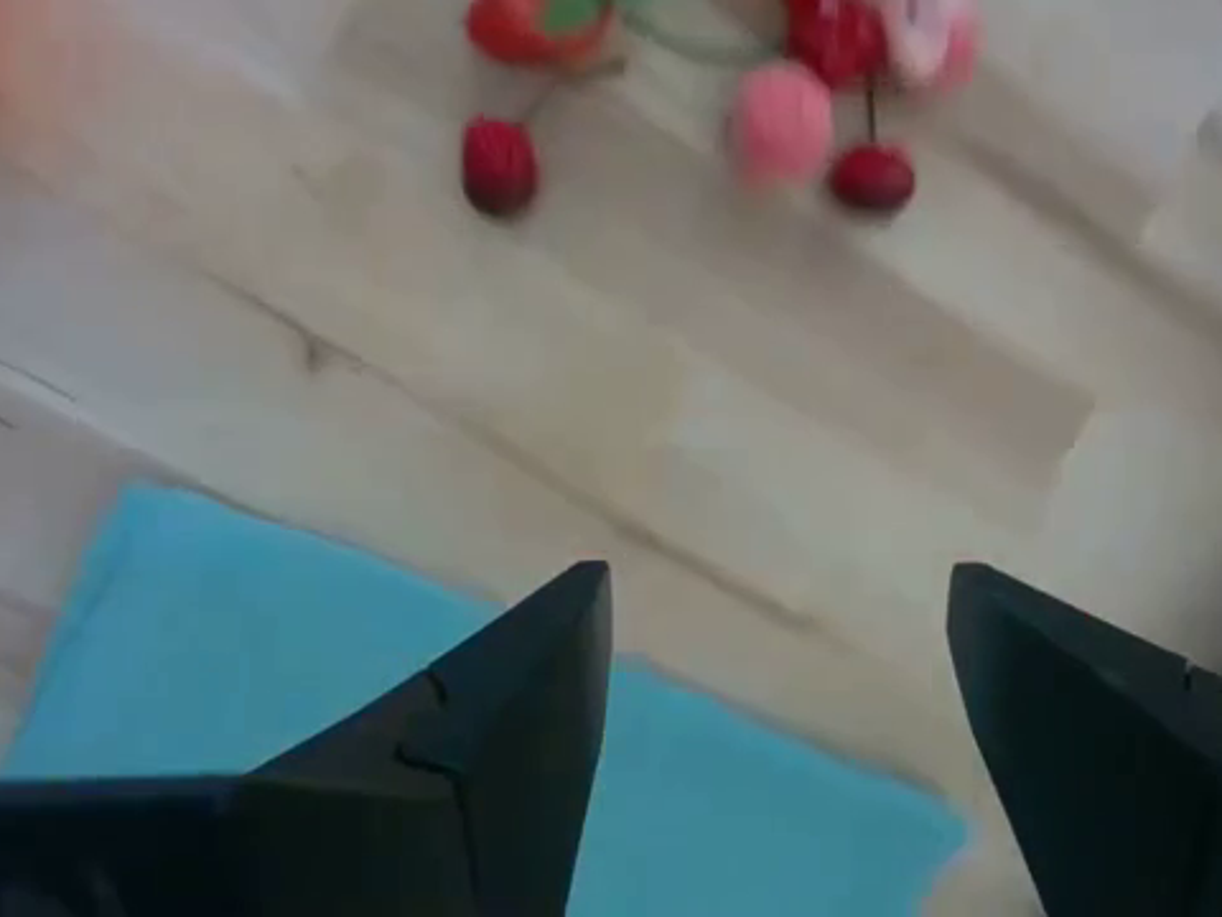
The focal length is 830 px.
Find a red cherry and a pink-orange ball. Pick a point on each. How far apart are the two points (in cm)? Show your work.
Red cherry: at (500, 151), depth ≈ 18.9 cm
Pink-orange ball: at (782, 126), depth ≈ 19.5 cm
Gap in the image plane ≈ 6.6 cm
Depth gap = 19.5 - 18.9 = 0.6 cm
Distance = sqrt(gap in the image plane^2 + depth gap^2) = sqrt(6.6^2 + 0.6^2) = 6.6 cm
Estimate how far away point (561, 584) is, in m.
0.096
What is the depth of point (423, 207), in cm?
20.2
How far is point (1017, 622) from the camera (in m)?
0.088
